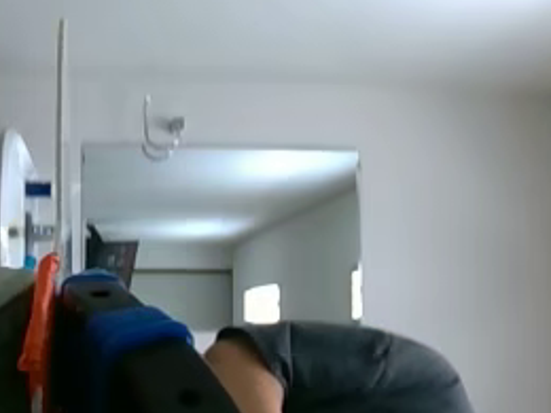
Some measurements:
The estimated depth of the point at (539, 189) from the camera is 319 centimeters.
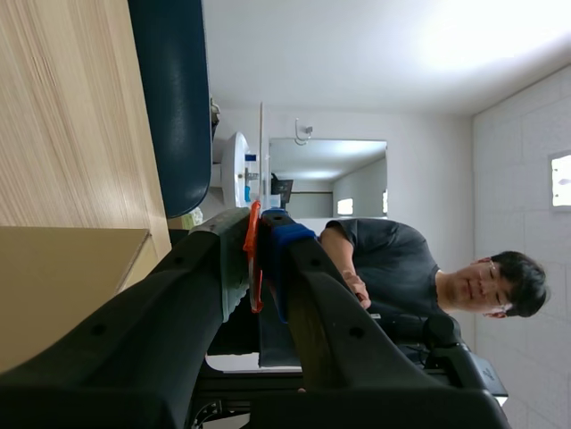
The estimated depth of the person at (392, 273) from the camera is 113 centimeters.
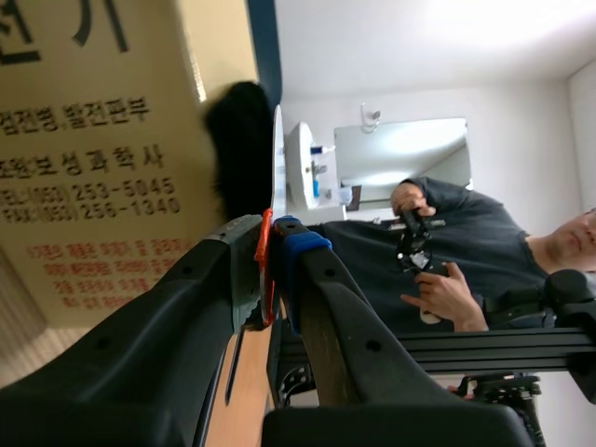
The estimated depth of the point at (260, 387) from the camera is 63 centimeters.
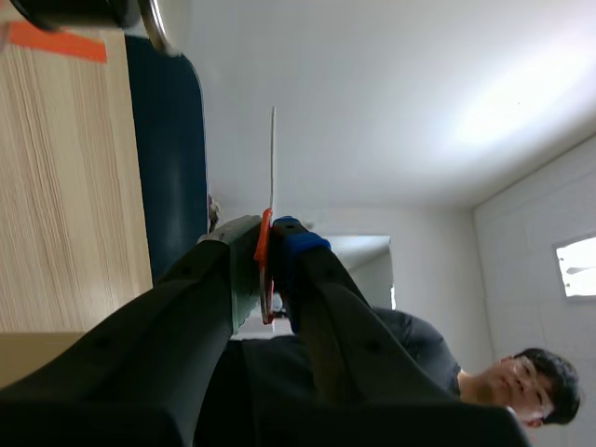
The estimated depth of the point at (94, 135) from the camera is 36 centimeters.
